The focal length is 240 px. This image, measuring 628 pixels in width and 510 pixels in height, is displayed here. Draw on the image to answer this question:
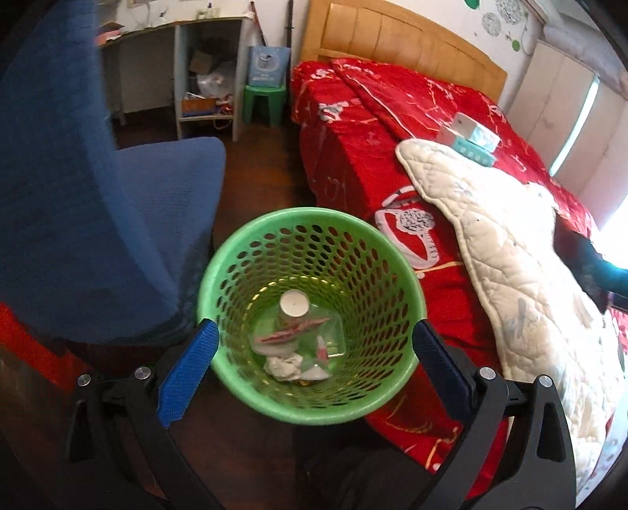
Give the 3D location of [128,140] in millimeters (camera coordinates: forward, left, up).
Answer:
(1147, 1284, 772)

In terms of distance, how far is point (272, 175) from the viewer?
1117 mm

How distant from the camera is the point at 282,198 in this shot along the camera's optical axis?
3.376 feet

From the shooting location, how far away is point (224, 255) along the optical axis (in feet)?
0.880

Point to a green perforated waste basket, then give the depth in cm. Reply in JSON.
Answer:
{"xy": [314, 235], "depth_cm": 37.1}

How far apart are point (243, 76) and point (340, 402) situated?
1.552 meters

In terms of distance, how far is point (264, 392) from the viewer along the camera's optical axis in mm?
236

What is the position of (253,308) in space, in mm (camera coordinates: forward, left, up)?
(436, 116, -103)

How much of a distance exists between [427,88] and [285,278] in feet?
4.423

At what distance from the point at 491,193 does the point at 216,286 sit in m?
0.475

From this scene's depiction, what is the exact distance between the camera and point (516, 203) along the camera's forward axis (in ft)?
1.288

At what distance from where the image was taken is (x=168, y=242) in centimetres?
27.7

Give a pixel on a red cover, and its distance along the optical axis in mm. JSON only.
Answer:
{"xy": [373, 130], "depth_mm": 565}

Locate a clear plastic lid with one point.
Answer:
(334, 334)

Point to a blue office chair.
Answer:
(98,220)

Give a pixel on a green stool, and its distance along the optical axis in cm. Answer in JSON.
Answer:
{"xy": [276, 99], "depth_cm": 129.3}

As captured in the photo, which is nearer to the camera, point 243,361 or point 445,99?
point 243,361

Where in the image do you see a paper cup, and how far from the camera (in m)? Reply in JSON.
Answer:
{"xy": [293, 305], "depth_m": 0.423}

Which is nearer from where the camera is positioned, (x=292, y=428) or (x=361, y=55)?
(x=292, y=428)

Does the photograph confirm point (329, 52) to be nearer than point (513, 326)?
No

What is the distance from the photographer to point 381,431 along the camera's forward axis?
9.83 inches

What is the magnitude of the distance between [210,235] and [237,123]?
1.164 m

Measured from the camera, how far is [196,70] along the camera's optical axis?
3.149 feet
